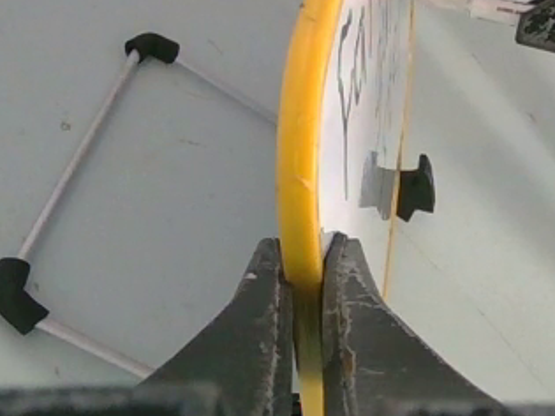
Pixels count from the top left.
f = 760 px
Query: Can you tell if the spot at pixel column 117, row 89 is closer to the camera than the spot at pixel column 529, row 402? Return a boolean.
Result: true
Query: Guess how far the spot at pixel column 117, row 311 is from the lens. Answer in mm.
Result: 284 mm
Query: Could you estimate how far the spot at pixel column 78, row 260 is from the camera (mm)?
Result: 285 mm
